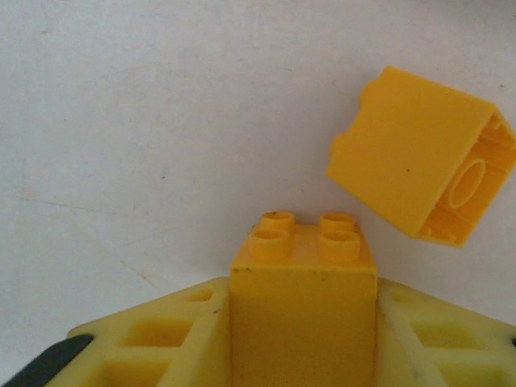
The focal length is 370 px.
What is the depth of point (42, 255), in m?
0.12
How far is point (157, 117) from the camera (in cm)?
11.0
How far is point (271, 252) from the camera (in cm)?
8.4
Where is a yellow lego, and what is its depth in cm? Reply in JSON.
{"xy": [429, 151], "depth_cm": 7.9}
